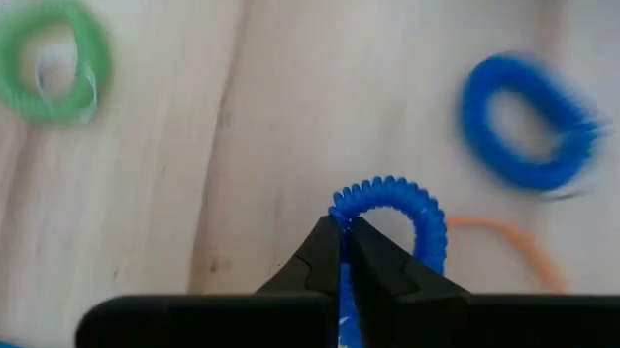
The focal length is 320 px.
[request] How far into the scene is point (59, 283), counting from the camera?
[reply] 12.9 cm.
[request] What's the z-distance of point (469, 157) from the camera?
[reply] 13.0 cm.
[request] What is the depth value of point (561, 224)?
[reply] 12.7 cm.
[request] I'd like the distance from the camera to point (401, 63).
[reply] 13.5 cm.
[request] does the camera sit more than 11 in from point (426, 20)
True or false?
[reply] False.
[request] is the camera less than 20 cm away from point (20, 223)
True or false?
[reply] True.
